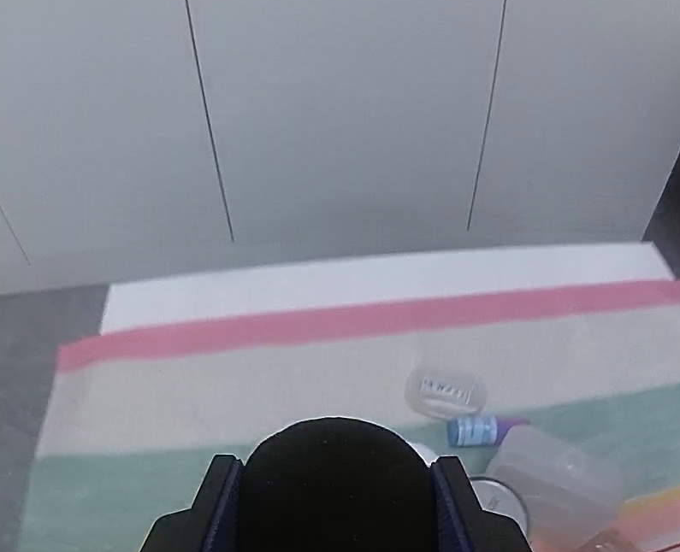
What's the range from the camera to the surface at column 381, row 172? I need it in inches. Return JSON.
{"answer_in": 36.6}

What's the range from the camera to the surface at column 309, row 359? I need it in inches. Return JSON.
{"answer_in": 15.6}

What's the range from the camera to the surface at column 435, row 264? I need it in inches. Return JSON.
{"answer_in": 18.3}

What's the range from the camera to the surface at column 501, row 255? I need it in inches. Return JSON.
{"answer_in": 18.7}

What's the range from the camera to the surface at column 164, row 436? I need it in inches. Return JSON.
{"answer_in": 13.8}

